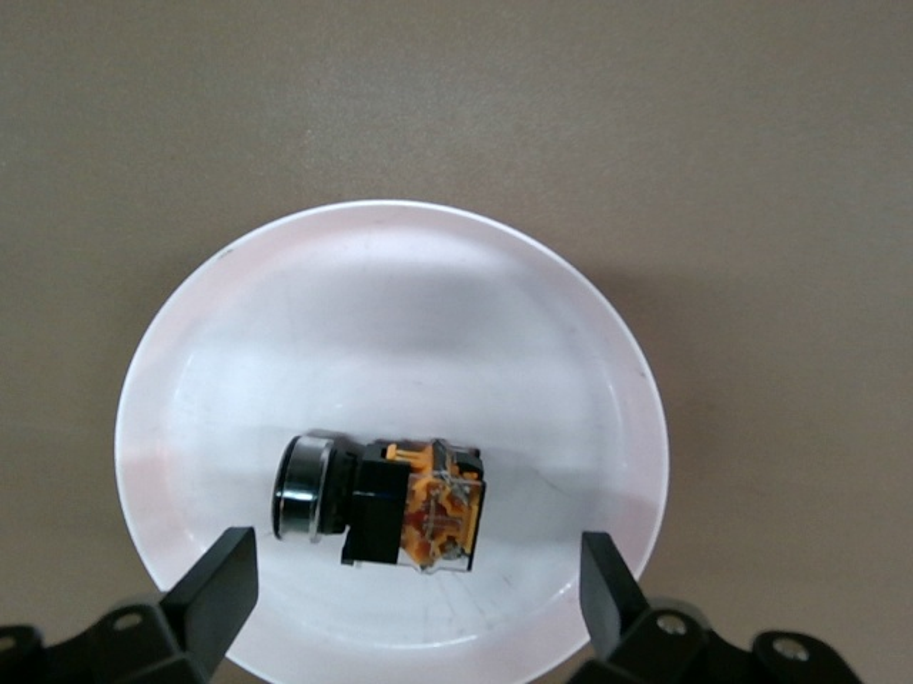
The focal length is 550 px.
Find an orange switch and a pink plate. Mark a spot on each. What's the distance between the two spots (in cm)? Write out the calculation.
Orange switch: pixel (378, 503), depth ≈ 17.4 cm
Pink plate: pixel (384, 284), depth ≈ 18.6 cm
Gap across the image ≈ 7.1 cm
Depth gap = 18.6 − 17.4 = 1.2 cm
Total distance = √(gap across the image² + depth gap²) = √(7.1² + 1.2²) = 7.2 cm
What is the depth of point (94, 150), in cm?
18.2
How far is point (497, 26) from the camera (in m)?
0.17
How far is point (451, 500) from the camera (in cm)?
17.6
